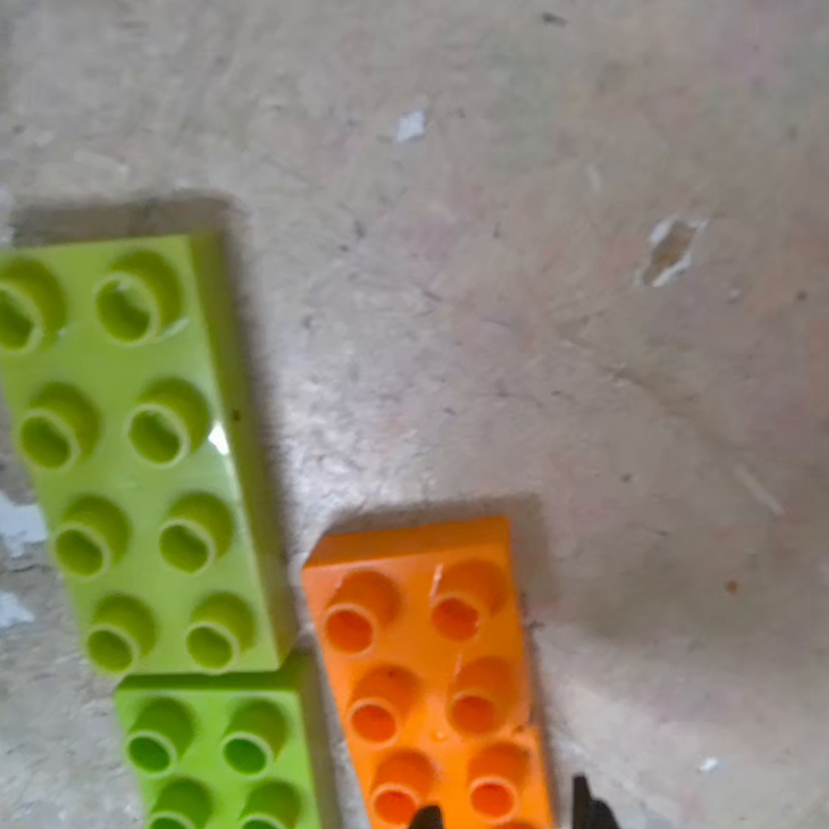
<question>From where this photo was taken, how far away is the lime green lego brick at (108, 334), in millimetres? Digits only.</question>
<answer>92</answer>
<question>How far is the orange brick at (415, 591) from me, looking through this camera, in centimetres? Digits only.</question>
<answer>10.7</answer>
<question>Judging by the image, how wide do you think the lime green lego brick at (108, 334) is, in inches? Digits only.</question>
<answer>1.3</answer>
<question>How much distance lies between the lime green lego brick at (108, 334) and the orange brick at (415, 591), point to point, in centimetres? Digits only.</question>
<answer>5.3</answer>
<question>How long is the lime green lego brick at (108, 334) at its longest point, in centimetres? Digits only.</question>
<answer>6.3</answer>
